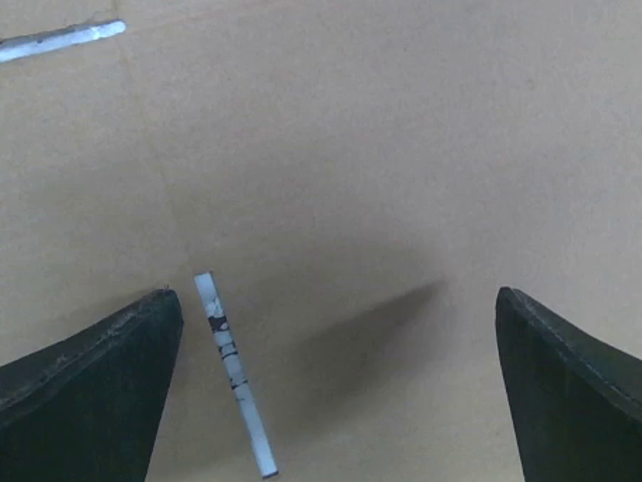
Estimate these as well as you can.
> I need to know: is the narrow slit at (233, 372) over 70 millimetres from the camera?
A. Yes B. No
A
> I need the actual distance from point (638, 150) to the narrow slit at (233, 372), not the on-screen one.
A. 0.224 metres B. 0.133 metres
B
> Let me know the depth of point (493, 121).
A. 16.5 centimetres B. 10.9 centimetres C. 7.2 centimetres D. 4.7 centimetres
A
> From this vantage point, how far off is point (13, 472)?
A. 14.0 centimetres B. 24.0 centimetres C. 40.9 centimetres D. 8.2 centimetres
D
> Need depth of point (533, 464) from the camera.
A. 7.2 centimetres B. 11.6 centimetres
B
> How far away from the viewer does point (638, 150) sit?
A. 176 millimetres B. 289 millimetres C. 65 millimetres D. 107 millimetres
A
